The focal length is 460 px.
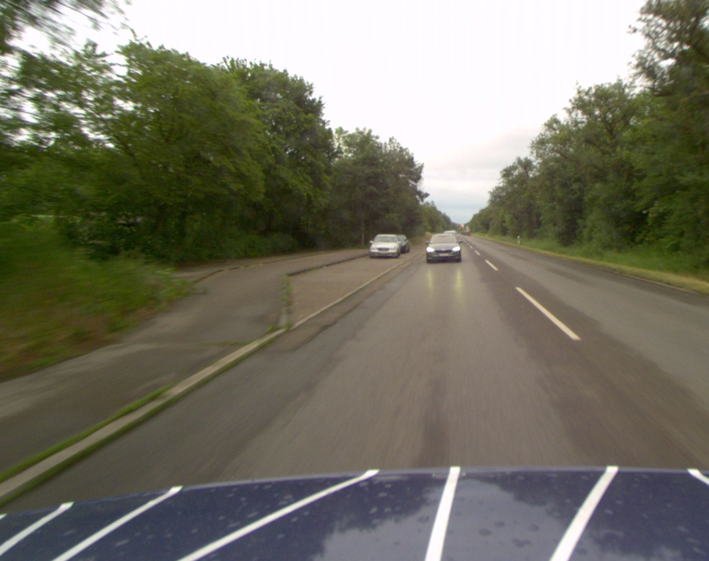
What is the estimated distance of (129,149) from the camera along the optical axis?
22819mm

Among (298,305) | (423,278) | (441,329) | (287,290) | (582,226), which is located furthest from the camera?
(582,226)

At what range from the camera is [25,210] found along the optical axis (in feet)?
65.7

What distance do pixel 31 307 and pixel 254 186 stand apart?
69.0 ft

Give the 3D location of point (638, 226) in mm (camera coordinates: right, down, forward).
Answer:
(15895, -2902, 23172)

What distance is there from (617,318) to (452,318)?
3.18 metres

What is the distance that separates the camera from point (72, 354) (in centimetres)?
722

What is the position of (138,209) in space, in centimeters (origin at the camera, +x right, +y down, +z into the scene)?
(-1059, -379, 2670)

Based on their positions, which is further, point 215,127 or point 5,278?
point 215,127

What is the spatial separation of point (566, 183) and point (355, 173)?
21461 millimetres

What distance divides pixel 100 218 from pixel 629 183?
27.9 metres

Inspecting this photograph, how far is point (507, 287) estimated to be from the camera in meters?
12.9

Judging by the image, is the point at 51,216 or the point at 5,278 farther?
the point at 51,216

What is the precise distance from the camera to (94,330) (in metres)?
7.56

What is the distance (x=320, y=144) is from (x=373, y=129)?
976 cm

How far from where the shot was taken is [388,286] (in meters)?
14.9

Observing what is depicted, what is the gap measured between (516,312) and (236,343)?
5.11 meters

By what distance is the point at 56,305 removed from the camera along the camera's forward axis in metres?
7.59

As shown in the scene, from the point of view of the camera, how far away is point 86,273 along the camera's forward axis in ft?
25.9

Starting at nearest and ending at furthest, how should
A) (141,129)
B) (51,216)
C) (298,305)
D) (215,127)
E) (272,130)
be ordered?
(298,305) → (141,129) → (51,216) → (215,127) → (272,130)

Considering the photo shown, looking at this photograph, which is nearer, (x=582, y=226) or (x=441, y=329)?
(x=441, y=329)

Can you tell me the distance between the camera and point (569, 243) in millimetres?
32946

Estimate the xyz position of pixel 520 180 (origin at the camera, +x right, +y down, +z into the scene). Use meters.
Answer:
(19.32, -11.40, 50.33)
